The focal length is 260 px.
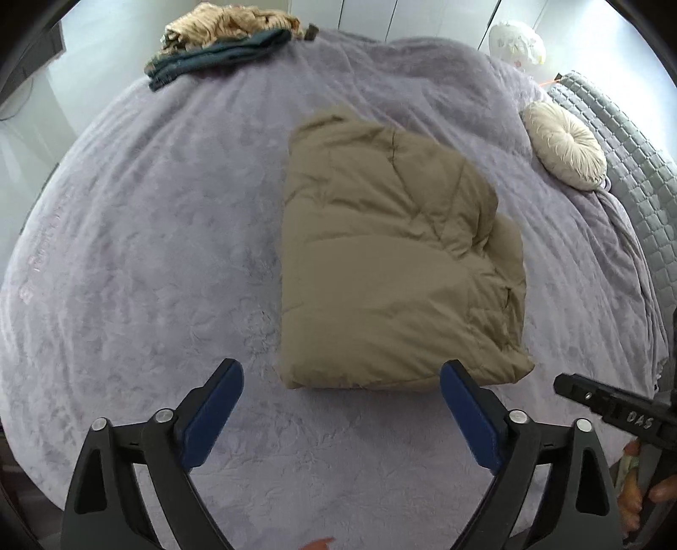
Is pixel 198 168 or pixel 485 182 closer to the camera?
pixel 485 182

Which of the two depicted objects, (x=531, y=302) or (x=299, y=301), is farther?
(x=531, y=302)

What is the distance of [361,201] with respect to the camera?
240 mm

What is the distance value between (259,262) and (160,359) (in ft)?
0.568

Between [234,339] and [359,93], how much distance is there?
2.095 ft

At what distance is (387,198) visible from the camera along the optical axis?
0.241m

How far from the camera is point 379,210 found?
23.9 cm

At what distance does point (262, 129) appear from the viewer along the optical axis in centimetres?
41.2

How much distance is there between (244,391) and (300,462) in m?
0.098

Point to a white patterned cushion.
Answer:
(516, 45)

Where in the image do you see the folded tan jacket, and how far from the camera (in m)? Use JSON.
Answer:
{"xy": [394, 262], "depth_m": 0.220}

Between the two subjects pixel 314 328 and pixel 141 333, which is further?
pixel 141 333

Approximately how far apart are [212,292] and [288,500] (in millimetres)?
255

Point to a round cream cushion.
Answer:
(565, 144)

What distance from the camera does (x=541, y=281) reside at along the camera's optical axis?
0.394 meters

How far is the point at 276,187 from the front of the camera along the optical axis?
0.365m

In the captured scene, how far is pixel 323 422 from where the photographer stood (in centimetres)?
25.4

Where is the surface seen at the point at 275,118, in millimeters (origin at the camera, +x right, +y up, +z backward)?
(-129, 339, -431)

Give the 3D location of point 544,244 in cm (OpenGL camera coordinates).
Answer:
(44.7, 9.7, -43.9)

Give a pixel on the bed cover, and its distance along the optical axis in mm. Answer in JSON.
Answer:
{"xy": [140, 237], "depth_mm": 293}

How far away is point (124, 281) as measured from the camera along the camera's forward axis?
0.269 m
